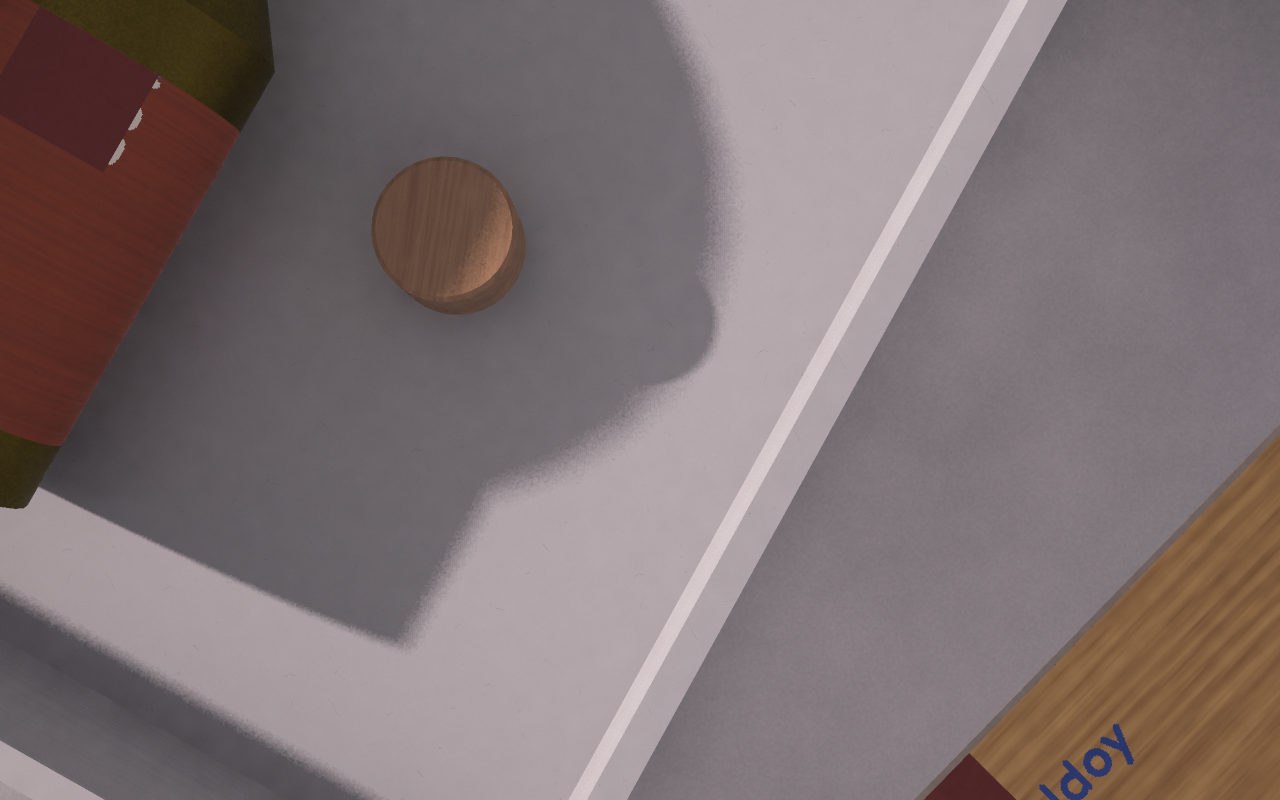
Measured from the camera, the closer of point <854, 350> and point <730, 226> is point <854, 350>.
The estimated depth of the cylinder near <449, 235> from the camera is forty centimetres.
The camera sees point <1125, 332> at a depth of forty-three centimetres.
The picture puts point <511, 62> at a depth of forty-three centimetres.
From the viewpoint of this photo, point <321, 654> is forty-two centimetres away.
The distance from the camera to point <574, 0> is forty-three centimetres.
